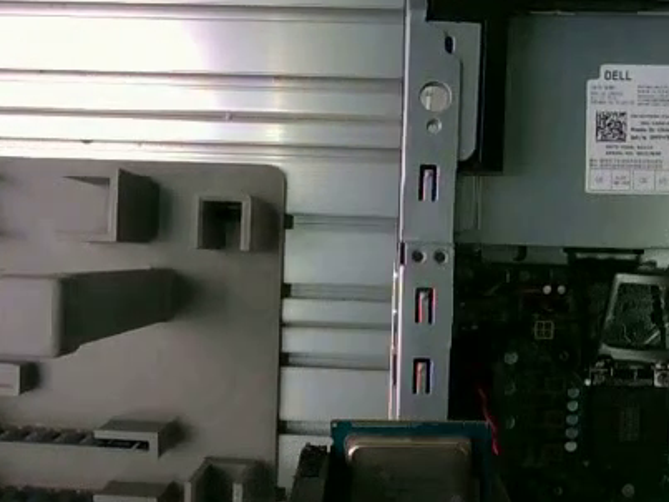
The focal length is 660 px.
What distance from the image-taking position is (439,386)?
7.97 inches

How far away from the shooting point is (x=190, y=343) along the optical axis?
382 mm

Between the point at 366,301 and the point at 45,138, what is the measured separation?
211mm

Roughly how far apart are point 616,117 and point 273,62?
224 mm

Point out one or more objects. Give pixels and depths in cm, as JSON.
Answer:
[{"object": "grey power supply", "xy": [668, 133], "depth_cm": 21.0}, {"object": "cpu", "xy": [409, 497], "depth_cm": 15.2}, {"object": "grey fixture plate", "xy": [87, 339], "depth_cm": 27.2}]

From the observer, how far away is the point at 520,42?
214 mm

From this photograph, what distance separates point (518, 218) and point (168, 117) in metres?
0.245

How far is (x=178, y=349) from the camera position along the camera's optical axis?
1.256ft

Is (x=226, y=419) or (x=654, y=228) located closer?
(x=654, y=228)

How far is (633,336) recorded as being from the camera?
34.4 cm

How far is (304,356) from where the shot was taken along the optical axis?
0.381 m

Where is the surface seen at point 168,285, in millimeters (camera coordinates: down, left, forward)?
(19, 93, 379)

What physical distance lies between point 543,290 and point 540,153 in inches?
6.02

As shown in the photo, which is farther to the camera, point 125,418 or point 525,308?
point 125,418

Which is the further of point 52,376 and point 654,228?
point 52,376

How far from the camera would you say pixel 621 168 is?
0.212 m

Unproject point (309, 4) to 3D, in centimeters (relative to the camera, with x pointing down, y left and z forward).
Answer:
(-14.1, 1.4, 38.1)

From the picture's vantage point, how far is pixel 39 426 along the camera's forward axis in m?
0.391
